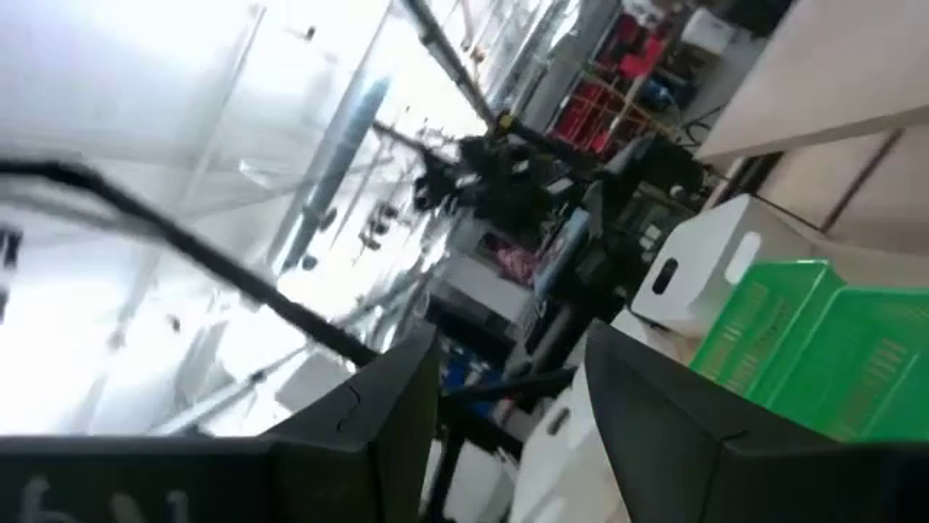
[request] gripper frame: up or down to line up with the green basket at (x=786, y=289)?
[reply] down
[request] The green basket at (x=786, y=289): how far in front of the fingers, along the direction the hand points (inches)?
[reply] about 12.1 inches
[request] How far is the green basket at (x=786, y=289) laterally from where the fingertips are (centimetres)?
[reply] right 28.0 centimetres
